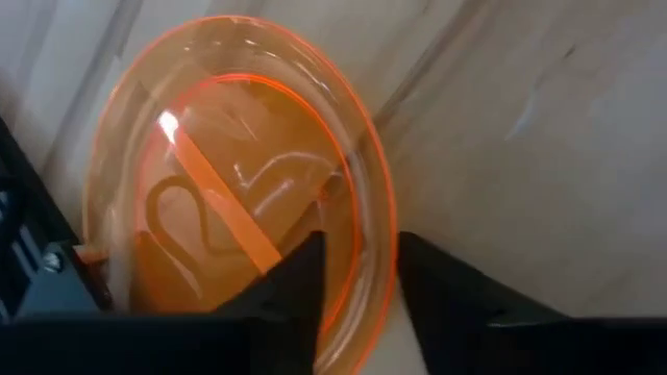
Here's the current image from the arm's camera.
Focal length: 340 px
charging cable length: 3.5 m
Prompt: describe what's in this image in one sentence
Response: A see-through orange round dish lies on a pale, wood-like surface, with dark gripper parts along the bottom and left edges.

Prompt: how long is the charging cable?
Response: 3.5 m

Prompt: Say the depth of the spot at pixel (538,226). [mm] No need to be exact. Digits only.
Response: 84

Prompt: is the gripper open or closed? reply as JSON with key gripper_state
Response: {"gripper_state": "open"}

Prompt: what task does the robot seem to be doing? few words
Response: Probably picking up or placing a dish

